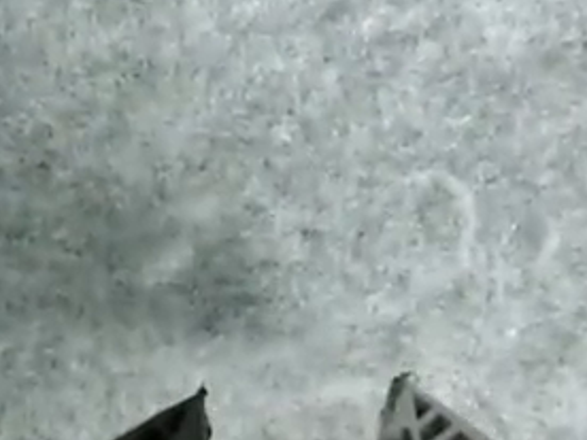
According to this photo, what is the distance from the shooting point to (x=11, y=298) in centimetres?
15.5

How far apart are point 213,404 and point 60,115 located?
0.05 meters

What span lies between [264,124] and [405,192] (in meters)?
0.02

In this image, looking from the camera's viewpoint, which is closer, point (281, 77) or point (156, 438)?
point (156, 438)

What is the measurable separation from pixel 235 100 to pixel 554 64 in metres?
0.05

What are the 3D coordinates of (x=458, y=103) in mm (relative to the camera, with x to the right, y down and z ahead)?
(25, -18, 149)

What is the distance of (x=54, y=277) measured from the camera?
6.07 inches

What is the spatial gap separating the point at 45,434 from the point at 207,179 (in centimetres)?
5.1

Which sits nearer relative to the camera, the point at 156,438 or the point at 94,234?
the point at 156,438

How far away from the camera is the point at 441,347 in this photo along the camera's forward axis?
0.15m

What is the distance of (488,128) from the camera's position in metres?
0.15

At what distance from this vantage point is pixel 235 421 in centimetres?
15.5

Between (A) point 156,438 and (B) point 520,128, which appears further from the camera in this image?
(B) point 520,128

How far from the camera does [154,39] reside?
15.0cm

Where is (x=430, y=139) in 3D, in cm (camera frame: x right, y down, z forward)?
(2.1, -1.2, 15.0)

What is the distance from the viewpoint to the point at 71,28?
0.492 ft

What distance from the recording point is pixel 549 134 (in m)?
0.15

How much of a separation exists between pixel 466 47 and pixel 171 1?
0.04 meters

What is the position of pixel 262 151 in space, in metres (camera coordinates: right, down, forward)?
(-0.005, -0.011, 0.151)

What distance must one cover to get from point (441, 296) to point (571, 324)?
21 mm

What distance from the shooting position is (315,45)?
149 millimetres
